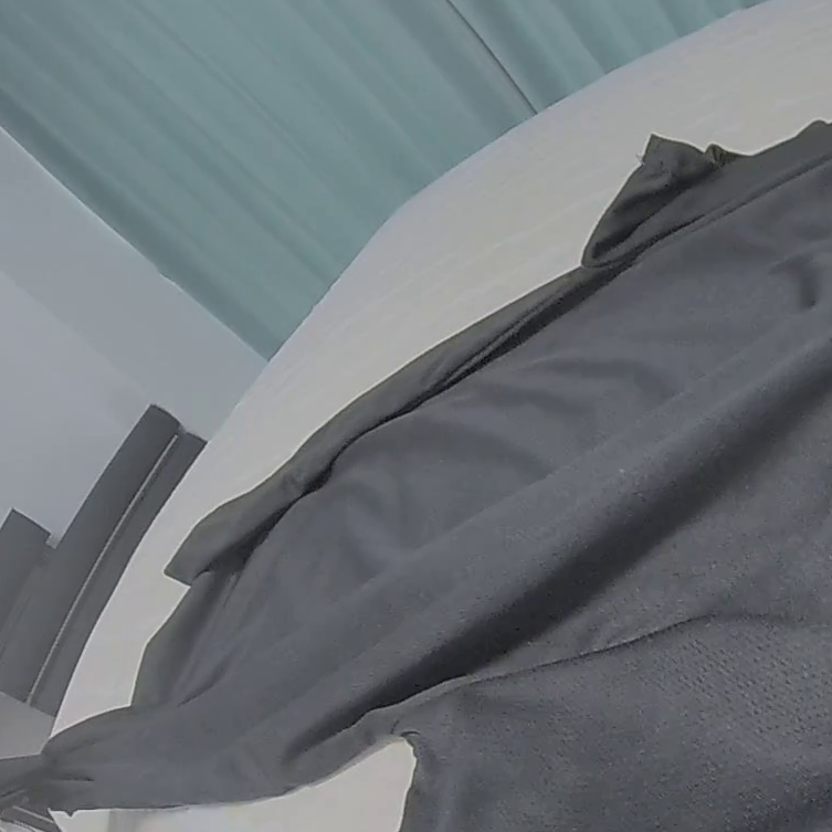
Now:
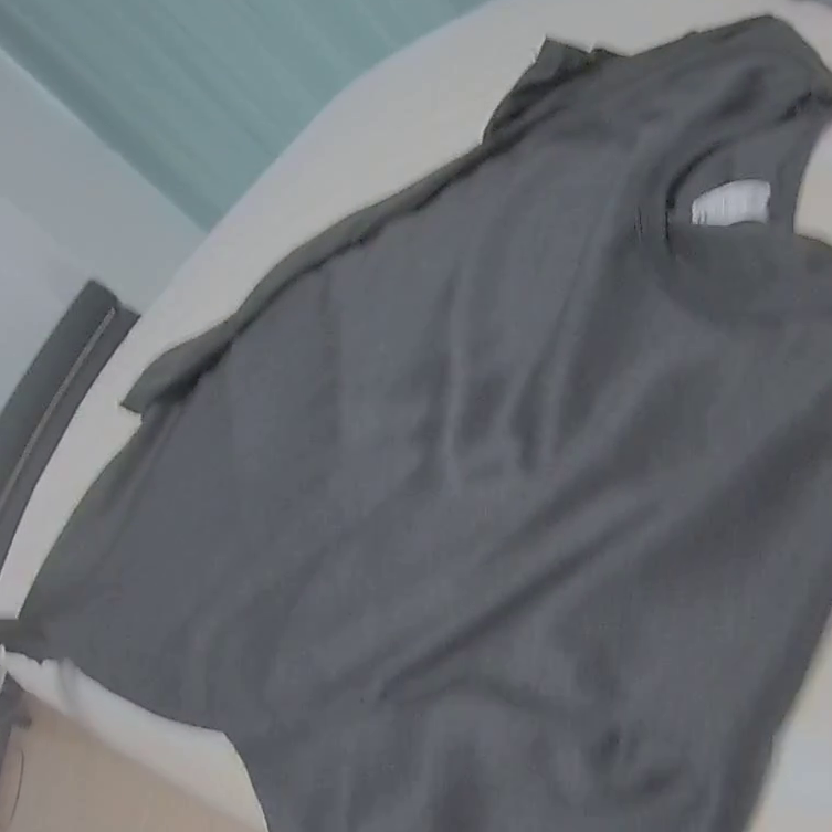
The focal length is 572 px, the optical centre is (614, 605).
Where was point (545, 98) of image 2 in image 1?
[659, 212]
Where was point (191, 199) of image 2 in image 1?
[249, 326]
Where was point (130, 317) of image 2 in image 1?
[195, 444]
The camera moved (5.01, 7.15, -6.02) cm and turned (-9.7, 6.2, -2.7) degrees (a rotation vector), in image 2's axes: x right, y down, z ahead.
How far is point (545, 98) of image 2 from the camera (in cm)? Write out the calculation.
Match in image 1: (659, 212)
Lens distortion: too large to triangulate
Estimated depth ~ 27.4 cm
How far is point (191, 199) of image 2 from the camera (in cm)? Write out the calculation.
Match in image 1: (249, 326)
Lens distortion: too large to triangulate
Estimated depth ~ 165.3 cm
